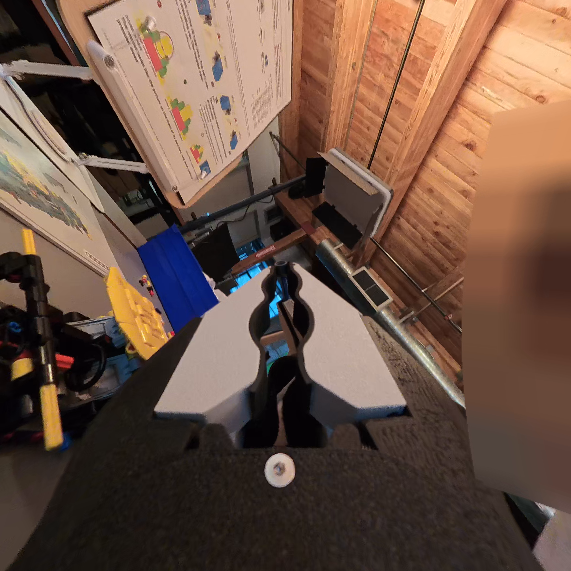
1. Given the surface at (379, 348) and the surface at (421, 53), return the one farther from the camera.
surface at (421, 53)
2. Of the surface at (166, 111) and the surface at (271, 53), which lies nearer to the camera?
surface at (166, 111)
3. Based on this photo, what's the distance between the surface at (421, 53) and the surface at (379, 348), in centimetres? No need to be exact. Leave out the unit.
345
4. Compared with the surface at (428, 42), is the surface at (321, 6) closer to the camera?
No
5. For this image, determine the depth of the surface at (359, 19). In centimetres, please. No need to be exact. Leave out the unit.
267
